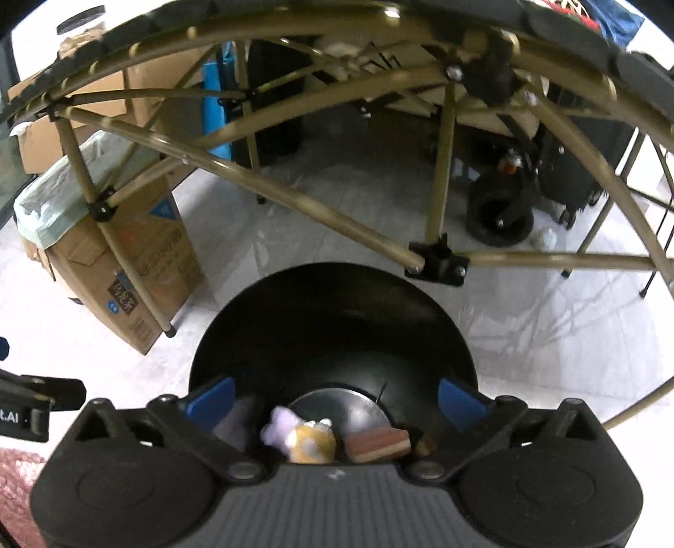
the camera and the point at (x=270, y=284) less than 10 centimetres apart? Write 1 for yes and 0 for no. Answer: 0
